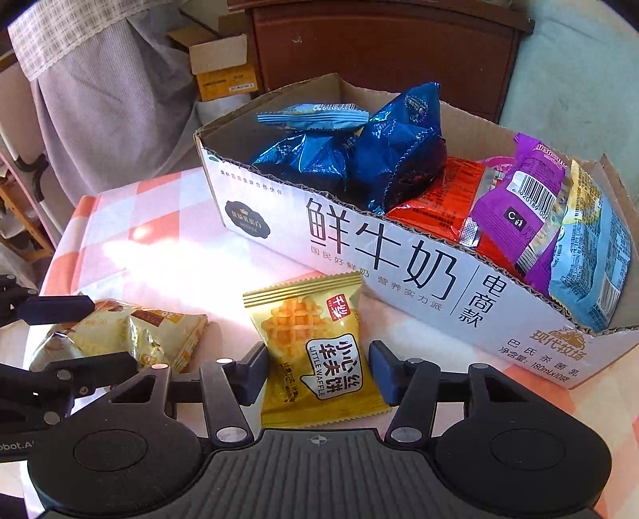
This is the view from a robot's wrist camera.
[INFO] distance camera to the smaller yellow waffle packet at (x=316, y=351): 13.1 cm
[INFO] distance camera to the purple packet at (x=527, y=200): 11.7 cm
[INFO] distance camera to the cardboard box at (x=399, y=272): 14.9 cm
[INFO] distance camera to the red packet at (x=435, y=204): 15.9 cm
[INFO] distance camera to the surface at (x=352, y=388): 12.7 cm
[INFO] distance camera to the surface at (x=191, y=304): 19.1 cm
